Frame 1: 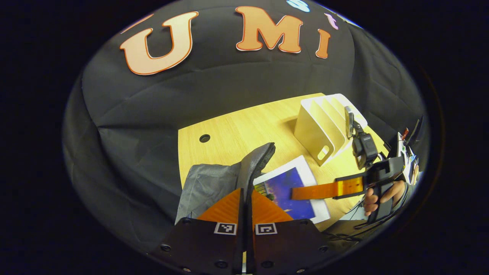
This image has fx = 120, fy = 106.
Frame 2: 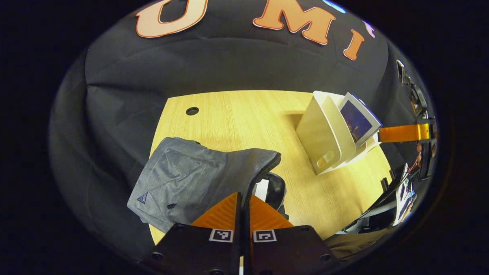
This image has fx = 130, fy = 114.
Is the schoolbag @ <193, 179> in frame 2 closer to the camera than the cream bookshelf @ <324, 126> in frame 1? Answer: yes
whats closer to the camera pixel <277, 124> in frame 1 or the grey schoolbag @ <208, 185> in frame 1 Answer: the grey schoolbag @ <208, 185> in frame 1
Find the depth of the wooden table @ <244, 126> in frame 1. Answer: ~63.8 centimetres
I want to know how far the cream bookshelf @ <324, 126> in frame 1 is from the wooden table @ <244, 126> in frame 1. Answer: ~39.7 centimetres
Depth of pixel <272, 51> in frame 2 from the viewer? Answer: ~45.2 centimetres
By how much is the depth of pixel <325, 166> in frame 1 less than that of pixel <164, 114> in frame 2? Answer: 7.4 centimetres
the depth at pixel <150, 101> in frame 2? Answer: ~53.0 centimetres
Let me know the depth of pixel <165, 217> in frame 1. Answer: ~57.3 centimetres
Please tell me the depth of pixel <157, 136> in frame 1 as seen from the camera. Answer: ~60.8 centimetres
